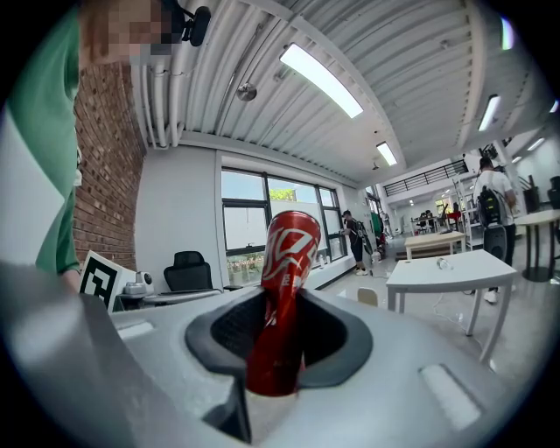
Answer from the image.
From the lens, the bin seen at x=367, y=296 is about 3.0 feet away.
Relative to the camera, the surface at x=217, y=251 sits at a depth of 5.4 feet.
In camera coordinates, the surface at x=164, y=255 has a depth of 4.1 feet.
